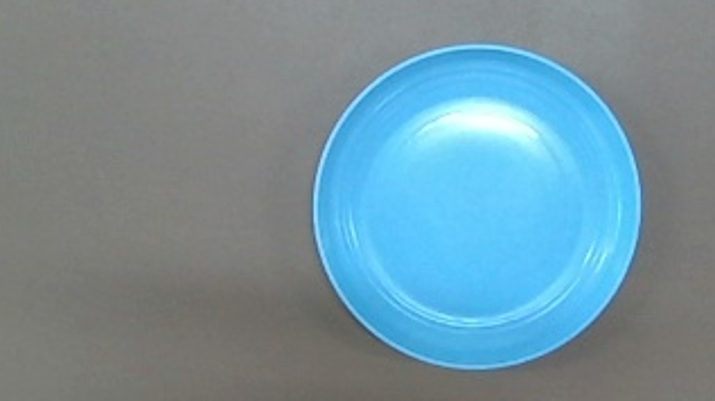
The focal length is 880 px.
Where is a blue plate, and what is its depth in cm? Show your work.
Location: (479, 188)
Endpoints: (314, 207), (641, 207)
Size in pixels = 641 − 314 = 327 px
True size ≈ 19.7 cm
Distance = focal length × true size / size in pixels = 880 × 19.7 / 327 = 53.0 cm
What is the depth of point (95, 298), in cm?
55.9
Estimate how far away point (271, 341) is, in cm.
56.3
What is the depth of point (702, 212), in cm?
55.1
